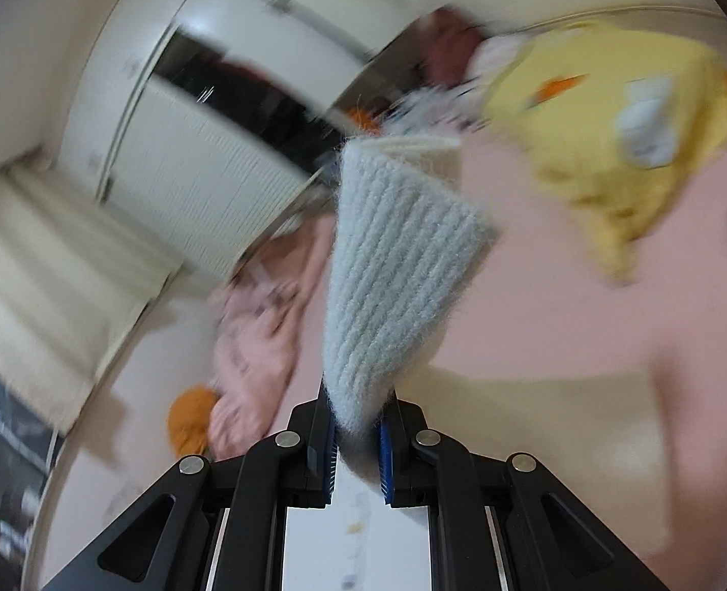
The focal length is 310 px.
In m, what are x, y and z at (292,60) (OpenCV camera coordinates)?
(-0.312, -1.075, 1.101)

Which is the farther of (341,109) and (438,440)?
(341,109)

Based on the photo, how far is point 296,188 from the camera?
1.533m

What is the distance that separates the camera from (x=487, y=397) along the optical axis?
327mm

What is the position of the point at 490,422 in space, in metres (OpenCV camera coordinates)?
(0.140, 0.139, 0.303)

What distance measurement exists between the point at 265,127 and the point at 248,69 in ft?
1.115

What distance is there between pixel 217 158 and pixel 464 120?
122.9 cm

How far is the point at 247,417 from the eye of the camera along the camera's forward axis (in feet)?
2.618

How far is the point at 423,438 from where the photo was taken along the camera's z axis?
0.077m

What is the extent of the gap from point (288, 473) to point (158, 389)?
5.161ft

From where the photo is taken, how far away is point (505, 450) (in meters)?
0.267

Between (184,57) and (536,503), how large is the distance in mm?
1935

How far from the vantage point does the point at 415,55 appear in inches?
50.07

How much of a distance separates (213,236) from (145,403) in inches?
40.19

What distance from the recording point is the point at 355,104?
1359mm

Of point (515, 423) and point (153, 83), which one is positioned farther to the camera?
point (153, 83)

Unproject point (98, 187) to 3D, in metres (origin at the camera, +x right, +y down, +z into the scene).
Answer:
(-1.596, -0.665, 1.297)

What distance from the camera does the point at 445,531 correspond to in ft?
0.149

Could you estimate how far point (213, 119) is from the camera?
1.258 m

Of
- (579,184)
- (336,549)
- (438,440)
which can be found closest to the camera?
(438,440)

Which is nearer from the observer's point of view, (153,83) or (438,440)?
(438,440)

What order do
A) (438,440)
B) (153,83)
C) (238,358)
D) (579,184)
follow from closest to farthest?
1. (438,440)
2. (579,184)
3. (238,358)
4. (153,83)

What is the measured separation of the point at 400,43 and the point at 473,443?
1.698 m
